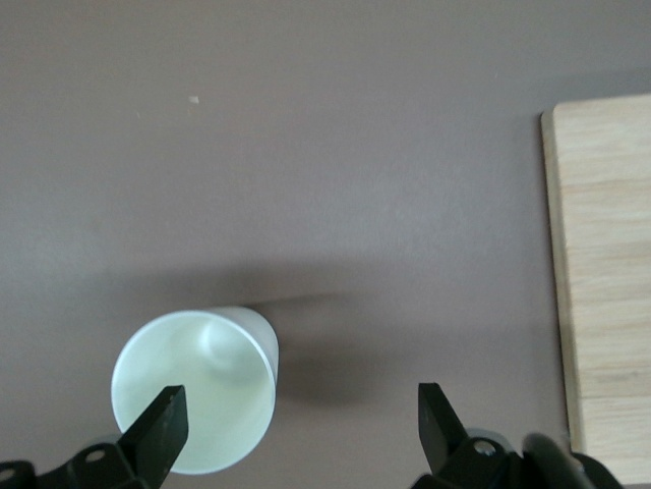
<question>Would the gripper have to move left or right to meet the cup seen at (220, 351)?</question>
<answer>left</answer>
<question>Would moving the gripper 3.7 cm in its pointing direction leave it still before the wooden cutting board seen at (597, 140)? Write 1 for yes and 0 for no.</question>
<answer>1</answer>
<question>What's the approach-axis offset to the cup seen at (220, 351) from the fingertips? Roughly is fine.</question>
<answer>around 10 cm</answer>
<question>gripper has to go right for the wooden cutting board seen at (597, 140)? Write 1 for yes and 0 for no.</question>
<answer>1</answer>
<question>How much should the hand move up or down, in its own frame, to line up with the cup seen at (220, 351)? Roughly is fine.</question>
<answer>down: 2 cm</answer>
